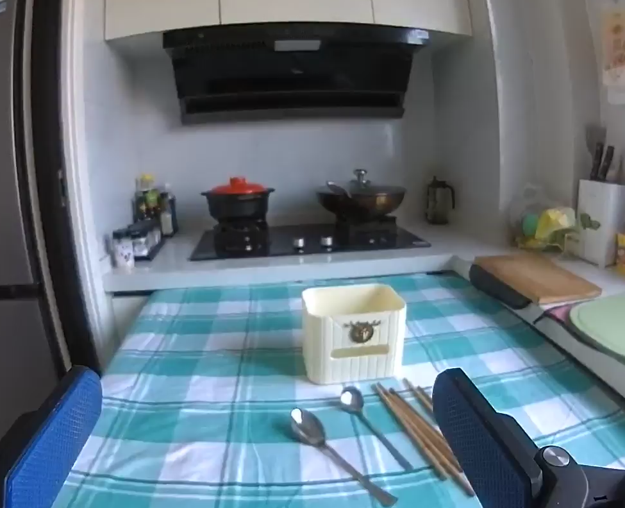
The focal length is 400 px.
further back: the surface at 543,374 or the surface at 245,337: The surface at 245,337
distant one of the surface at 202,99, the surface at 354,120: The surface at 354,120
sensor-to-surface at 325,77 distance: 4 ft
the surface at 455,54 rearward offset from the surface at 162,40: 1 ft
